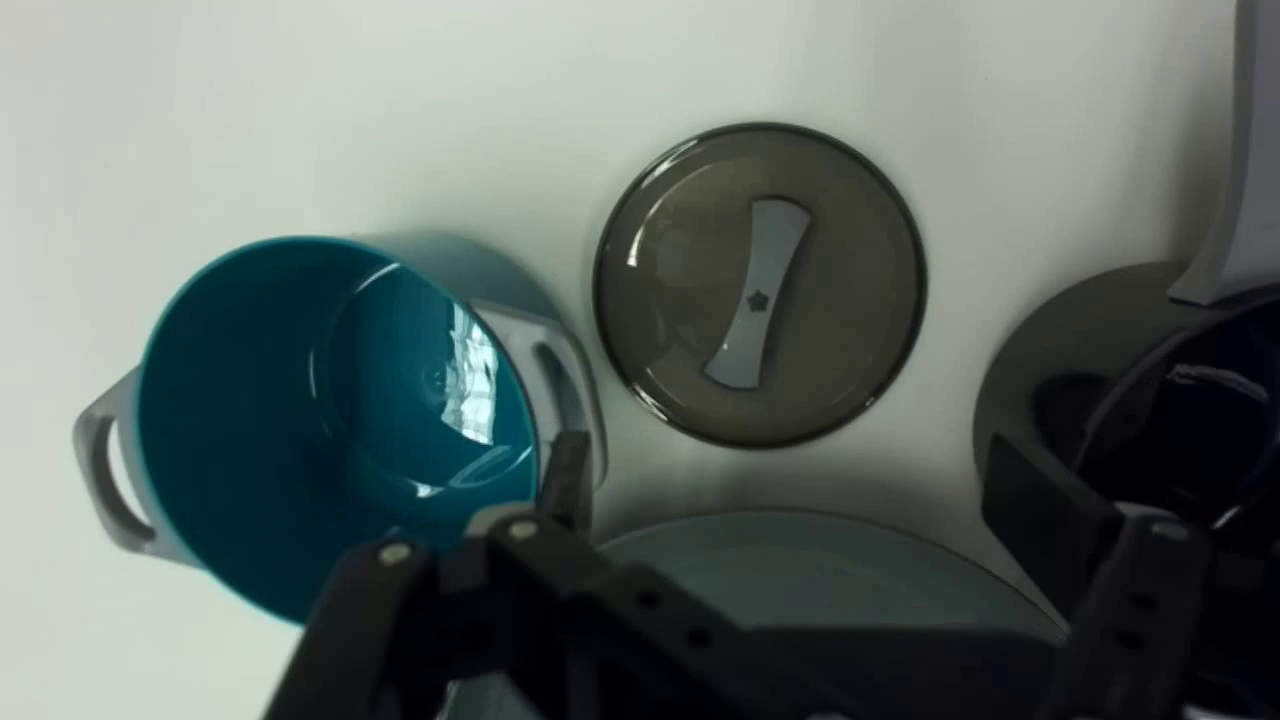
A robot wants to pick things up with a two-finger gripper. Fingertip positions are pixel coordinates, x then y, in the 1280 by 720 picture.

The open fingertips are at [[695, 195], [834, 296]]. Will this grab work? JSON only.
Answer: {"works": true}

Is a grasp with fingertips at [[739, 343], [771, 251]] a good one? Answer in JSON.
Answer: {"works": false, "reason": "too_narrow"}

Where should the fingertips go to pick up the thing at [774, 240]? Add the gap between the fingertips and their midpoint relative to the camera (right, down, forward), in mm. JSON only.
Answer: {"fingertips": [[708, 284], [802, 312]], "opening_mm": 33, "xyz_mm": [39, -22, 251]}

